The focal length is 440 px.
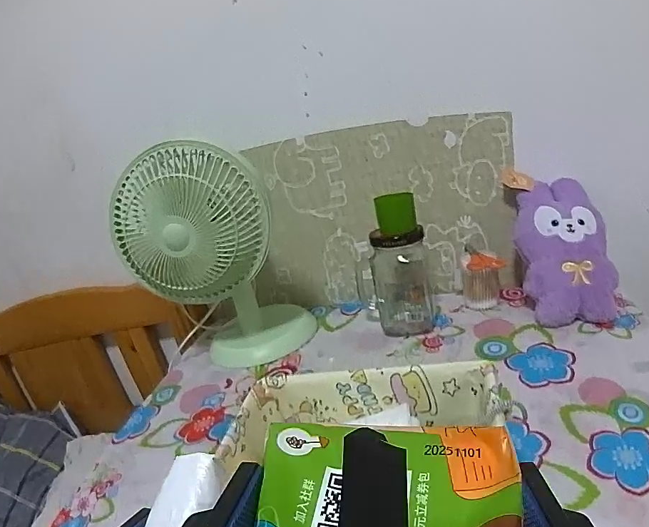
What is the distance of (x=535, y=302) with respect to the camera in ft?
1.785

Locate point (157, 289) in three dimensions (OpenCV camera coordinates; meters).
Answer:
(-0.224, 0.026, 0.563)

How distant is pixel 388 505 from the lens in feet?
0.307

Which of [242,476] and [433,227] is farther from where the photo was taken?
[433,227]

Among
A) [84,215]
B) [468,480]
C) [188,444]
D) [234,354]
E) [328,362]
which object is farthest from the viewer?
[84,215]

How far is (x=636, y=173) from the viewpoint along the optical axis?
56.0 cm

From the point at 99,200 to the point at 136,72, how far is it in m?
0.253

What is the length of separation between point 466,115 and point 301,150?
255mm

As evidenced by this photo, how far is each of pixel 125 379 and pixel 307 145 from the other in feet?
2.120

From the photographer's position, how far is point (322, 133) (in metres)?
0.662

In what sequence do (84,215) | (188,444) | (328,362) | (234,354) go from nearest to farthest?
(188,444) < (328,362) < (234,354) < (84,215)

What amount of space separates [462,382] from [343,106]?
0.472 metres

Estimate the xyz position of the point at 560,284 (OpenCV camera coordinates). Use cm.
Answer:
(30.0, 1.7, 50.6)

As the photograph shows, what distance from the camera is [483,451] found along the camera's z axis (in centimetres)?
10.0

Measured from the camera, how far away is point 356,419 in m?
0.340

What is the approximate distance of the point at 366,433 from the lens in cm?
11.5

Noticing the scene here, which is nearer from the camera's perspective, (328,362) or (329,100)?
(328,362)

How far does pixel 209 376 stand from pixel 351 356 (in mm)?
208

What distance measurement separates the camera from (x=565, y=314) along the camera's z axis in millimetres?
504

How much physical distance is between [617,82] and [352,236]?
0.496 metres

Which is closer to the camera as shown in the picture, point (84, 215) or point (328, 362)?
point (328, 362)

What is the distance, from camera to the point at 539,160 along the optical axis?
0.598m

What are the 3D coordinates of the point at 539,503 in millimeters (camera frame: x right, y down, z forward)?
(47, 52, 78)
